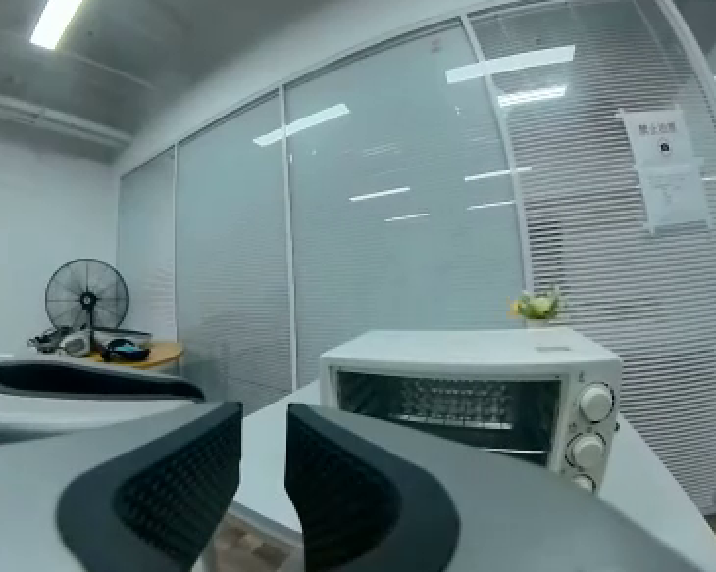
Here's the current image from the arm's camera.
### Now find how far the spot at x=316, y=140 is from the oven near x=473, y=398. Use cm. Answer in a sentence.
A straight line from the oven near x=473, y=398 to the spot at x=316, y=140 would be 140 cm long.

### How far are the spot at x=165, y=22 and the spot at x=32, y=171 from each other, in cm? Answer in a sentence.
The actual distance between the spot at x=165, y=22 and the spot at x=32, y=171 is close to 198 cm.

### Range to the oven near x=473, y=398, in cm? Answer in a sentence.
From the lens, the oven near x=473, y=398 is about 62 cm away.

### If I'm looking through this camera, how far away is the spot at x=55, y=159, in cm? Answer in a sentence.
In camera coordinates, the spot at x=55, y=159 has a depth of 178 cm.

### How far is the spot at x=55, y=159 away from the spot at x=120, y=247, in cm? Answer in a sentence.
The distance separating the spot at x=55, y=159 and the spot at x=120, y=247 is roughly 122 cm.

### Depth to the spot at x=514, y=412, please. Use cm. Answer in a sentence.
The spot at x=514, y=412 appears at a camera distance of 59 cm.

### How far do you reckon the spot at x=265, y=514 is from the spot at x=514, y=412, in cm? Answer in a sentence.
Going straight from the spot at x=265, y=514 to the spot at x=514, y=412 covers 50 cm.

